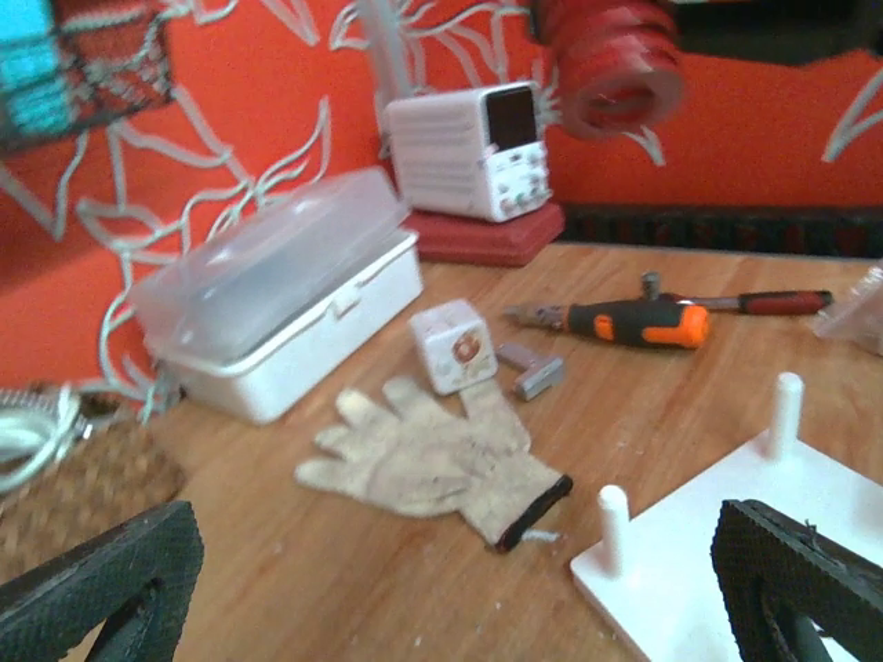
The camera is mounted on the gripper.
Q1. How far apart are the fingertips and the red spring?
A1. 10.1 cm.

Q2. I need to line up with the white work glove. How far sideways?
A2. Left 2.5 cm.

Q3. From the jaws, how far left or right is the wicker basket at pixel [115, 475]?
A3. Left 24.1 cm.

Q4. how far do the fingers have to go forward to get to the white work glove
A4. 24.4 cm.

Q5. Ignoring left-right and up-down, how far ahead of the fingers along the gripper's pointing direction is the wicker basket at pixel [115, 475]?
A5. 22.4 cm.

